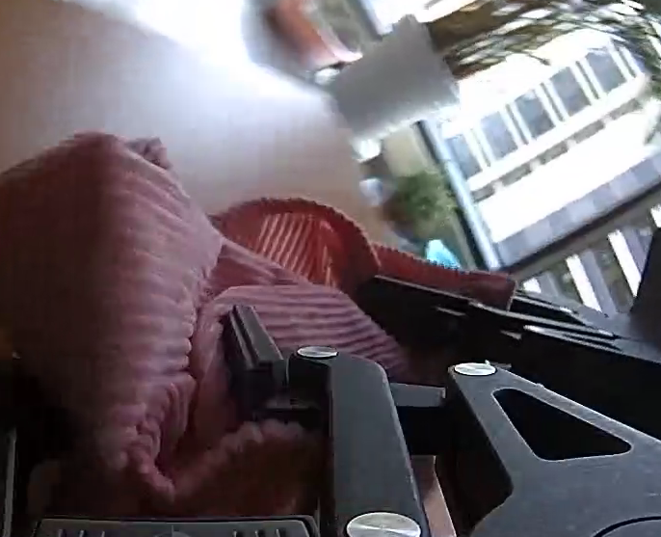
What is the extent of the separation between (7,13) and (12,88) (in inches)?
1.60

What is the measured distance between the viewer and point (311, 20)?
7.282ft

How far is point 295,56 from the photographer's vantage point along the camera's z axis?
7.359ft

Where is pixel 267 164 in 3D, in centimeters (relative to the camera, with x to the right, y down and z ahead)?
(-3.7, -6.1, 41.9)

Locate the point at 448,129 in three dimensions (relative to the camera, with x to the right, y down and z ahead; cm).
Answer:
(40.2, -44.9, 236.7)

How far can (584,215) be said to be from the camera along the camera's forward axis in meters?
2.190

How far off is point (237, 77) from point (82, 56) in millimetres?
151

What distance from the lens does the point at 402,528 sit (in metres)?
0.069

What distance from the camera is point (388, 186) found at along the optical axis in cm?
220.9

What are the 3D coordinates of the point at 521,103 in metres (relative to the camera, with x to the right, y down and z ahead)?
(0.639, -0.511, 2.265)

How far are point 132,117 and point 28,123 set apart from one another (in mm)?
70

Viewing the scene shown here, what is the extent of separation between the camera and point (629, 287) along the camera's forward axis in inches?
85.60

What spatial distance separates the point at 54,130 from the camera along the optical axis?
0.851 feet

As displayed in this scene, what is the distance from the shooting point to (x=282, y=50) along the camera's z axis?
85.55 inches

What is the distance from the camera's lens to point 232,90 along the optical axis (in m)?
0.423
